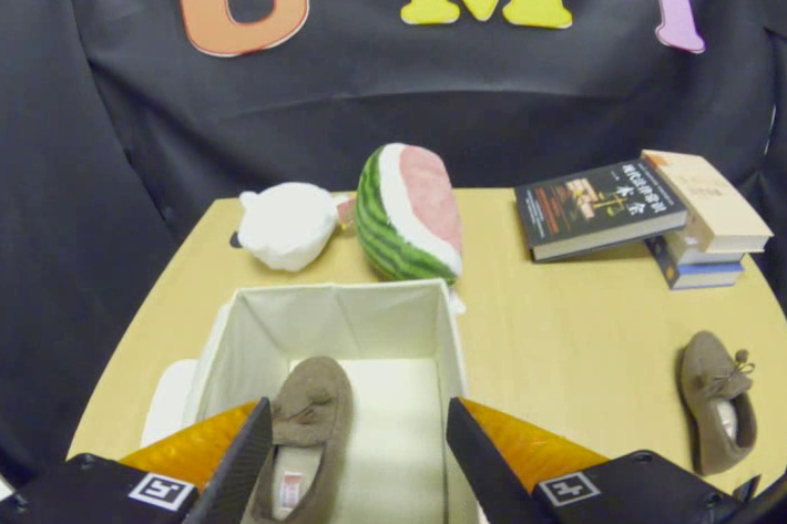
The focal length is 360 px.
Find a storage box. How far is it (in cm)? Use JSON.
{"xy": [377, 330], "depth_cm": 35.0}
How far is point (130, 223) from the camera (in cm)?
81.0
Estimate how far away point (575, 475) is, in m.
0.06
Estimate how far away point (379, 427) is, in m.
0.34
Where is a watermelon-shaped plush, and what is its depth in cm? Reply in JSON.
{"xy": [407, 208], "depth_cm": 44.4}
